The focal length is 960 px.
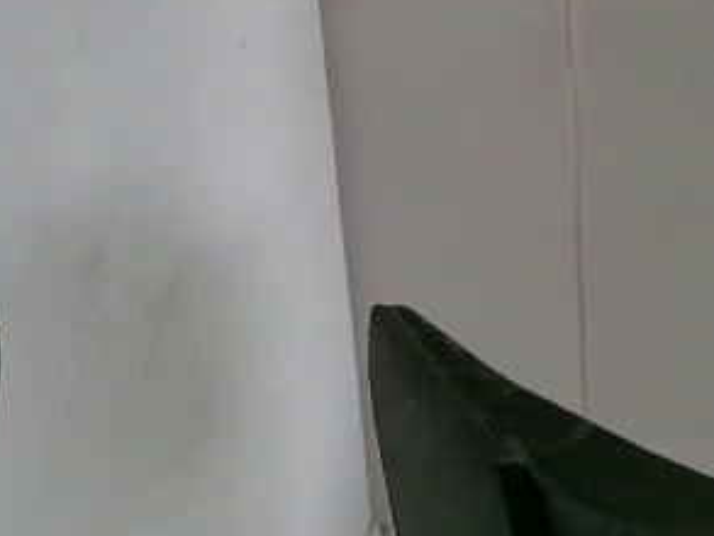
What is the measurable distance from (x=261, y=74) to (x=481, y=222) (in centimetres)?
22.1

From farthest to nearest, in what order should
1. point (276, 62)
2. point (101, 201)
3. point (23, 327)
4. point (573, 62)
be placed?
point (573, 62) > point (276, 62) > point (101, 201) > point (23, 327)

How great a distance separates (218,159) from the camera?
0.356 meters

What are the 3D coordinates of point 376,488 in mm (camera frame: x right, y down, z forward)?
(11, 143, 640)

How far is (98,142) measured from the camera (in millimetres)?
252

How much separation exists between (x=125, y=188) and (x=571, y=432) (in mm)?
196

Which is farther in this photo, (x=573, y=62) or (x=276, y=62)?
(x=573, y=62)

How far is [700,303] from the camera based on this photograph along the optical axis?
23.41 inches

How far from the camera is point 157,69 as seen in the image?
0.980ft

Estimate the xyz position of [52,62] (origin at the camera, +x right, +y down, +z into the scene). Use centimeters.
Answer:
(-7.6, -5.1, 22.8)

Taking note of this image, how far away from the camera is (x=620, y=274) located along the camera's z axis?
598mm

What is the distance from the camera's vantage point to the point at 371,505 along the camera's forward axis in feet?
2.107

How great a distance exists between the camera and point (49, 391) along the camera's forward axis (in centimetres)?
22.0

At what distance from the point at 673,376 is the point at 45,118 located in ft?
1.561

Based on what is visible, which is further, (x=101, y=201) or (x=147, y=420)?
(x=147, y=420)

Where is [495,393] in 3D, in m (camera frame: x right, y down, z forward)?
(0.014, 0.013, 0.106)

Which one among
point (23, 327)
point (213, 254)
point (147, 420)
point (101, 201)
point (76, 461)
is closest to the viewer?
point (23, 327)

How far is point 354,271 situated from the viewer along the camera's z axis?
0.613m

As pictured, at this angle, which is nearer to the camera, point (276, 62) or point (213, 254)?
point (213, 254)

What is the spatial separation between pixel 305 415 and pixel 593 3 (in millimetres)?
289

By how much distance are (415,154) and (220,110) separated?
249 mm

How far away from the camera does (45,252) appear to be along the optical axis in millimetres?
220

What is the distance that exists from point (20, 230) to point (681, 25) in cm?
45.3
